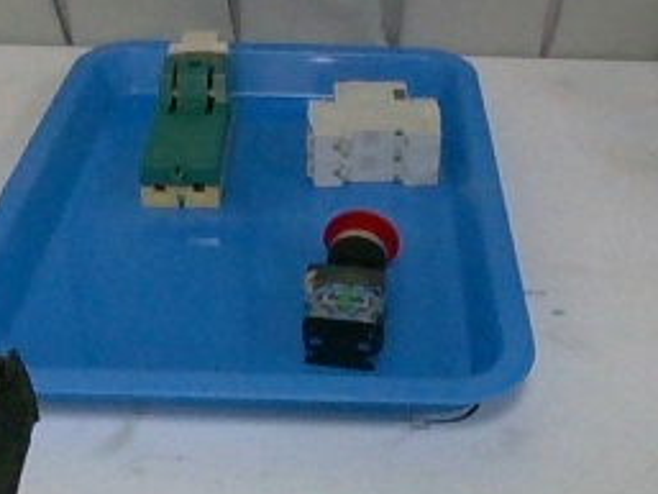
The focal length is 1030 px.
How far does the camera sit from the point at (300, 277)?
I'd estimate 52.5 cm.
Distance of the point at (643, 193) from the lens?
Maybe 59.6 cm.
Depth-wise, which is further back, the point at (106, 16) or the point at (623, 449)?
The point at (106, 16) is farther.
